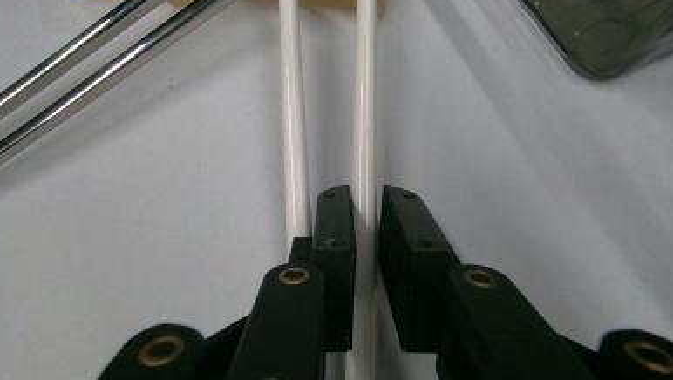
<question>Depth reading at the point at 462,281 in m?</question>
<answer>Somewhere near 0.067m.</answer>
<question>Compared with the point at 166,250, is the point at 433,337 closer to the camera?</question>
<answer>yes</answer>
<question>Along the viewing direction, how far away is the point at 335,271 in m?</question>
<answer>That's 0.072m.</answer>
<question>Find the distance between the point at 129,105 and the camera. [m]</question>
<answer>Depth: 0.127m.</answer>
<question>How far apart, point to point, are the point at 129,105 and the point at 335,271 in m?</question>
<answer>Around 0.100m, point to point.</answer>
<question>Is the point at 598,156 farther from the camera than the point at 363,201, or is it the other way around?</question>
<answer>The point at 598,156 is further away.</answer>
